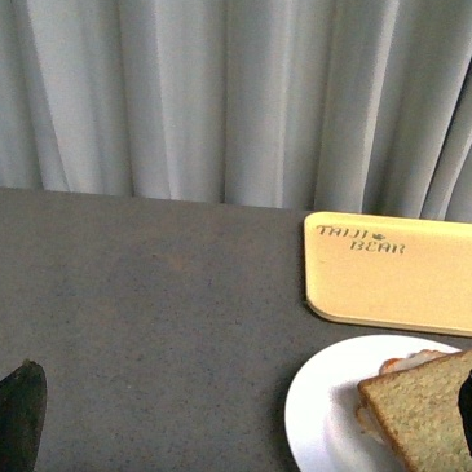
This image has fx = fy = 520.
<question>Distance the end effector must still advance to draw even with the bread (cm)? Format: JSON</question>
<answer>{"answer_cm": 18.2}</answer>
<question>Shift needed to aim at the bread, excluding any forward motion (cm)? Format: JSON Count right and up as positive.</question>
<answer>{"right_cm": 13.6, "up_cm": -18.4}</answer>
